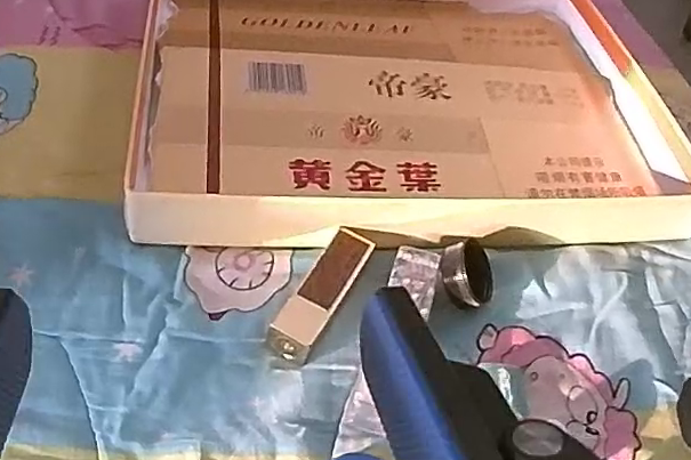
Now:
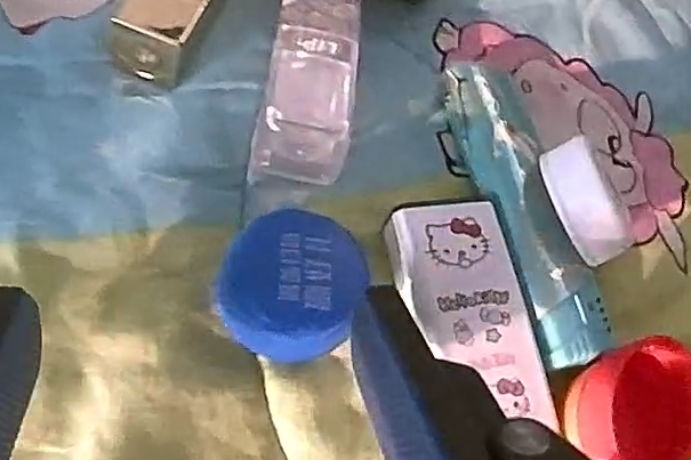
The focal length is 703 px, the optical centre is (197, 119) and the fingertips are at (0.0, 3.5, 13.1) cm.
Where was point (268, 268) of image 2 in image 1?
out of view
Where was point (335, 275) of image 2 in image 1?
out of view
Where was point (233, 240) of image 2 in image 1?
out of view
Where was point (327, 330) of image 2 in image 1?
out of view
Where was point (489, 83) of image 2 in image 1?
[507, 376]
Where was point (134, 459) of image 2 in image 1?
out of view
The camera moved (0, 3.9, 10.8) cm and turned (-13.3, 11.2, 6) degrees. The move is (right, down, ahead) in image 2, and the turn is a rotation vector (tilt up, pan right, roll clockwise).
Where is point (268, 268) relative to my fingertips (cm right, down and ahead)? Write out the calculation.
In image 1: out of view, so can't triangulate
Depth ≈ 12.5 cm
Right of the camera = (x − centre x) × depth / focal length = (268 − 197) × 12.5 / 703 = 1.3 cm
Down from the camera = (y − centre y) × depth / focal length = (268 − 119) × 12.5 / 703 = 2.6 cm
Offset = (right, down, depth) − fingertips = (1.3, 2.6, 12.5) − (0.0, 3.5, 13.1) = (1.3, -0.9, -0.6) cm
Between the fingers? yes
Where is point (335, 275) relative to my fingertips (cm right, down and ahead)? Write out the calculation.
In image 1: out of view, so can't triangulate
Depth ≈ 12.5 cm
Right of the camera = (x − centre x) × depth / focal length = (335 − 197) × 12.5 / 703 = 2.5 cm
Down from the camera = (y − centre y) × depth / focal length = (275 − 119) × 12.5 / 703 = 2.8 cm
Offset = (right, down, depth) − fingertips = (2.5, 2.8, 12.5) − (0.0, 3.5, 13.1) = (2.5, -0.7, -0.6) cm
Between the fingers? maybe
